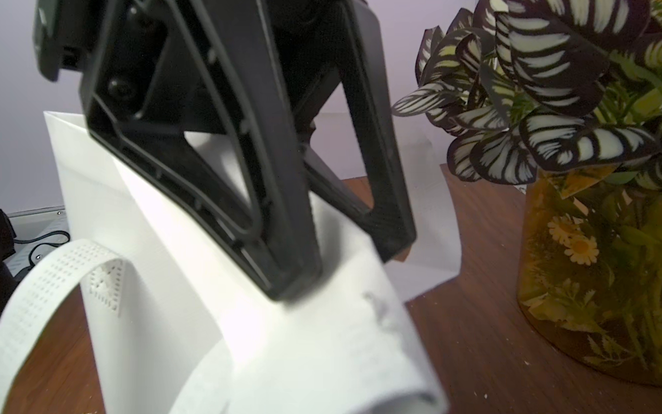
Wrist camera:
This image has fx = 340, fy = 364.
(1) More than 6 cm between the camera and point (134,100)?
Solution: Yes.
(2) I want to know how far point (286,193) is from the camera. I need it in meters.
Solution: Maybe 0.071 m.
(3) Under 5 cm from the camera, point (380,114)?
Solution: No.
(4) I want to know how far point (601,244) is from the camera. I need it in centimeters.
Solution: About 27.7 cm.
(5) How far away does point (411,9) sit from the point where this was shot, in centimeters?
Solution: Approximately 60.8 cm.
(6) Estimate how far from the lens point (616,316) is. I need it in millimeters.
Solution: 289 mm or so.
